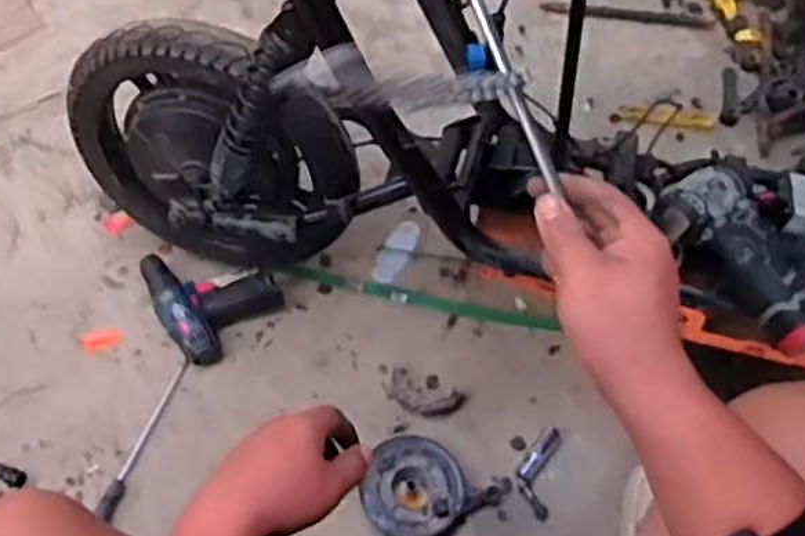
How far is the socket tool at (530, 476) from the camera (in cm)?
105.9
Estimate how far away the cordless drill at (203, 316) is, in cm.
119.7
